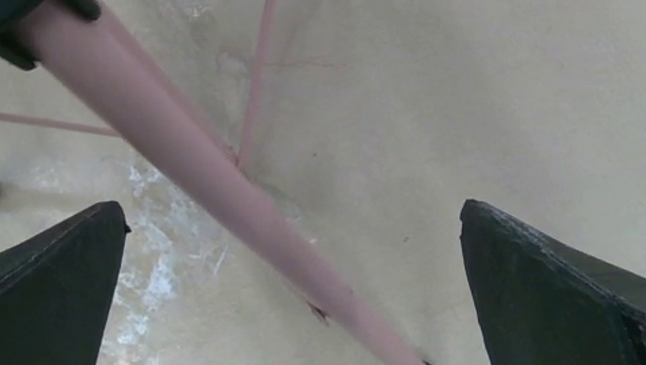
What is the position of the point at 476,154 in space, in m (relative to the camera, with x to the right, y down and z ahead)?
(0.094, -0.017, 0.365)

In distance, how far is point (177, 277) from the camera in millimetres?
359

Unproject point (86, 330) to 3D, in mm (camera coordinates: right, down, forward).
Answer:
(-49, 30, 120)

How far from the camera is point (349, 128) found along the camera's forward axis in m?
0.37

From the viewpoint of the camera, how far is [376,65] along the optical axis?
0.38 meters

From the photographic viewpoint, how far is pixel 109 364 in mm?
352

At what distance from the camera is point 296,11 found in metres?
0.38

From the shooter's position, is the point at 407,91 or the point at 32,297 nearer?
the point at 32,297

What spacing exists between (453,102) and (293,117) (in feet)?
0.33

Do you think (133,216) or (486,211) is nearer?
(486,211)

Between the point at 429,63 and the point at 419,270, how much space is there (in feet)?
0.43

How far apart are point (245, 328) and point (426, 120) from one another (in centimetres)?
16.9

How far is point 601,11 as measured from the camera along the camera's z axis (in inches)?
14.83

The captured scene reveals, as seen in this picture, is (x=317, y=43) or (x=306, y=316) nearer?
(x=306, y=316)

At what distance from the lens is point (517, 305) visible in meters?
0.11

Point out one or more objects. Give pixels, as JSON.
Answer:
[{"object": "tripod leg", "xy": [254, 214]}]

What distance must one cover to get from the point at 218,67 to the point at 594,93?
24.0 cm

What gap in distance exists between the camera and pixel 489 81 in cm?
37.2
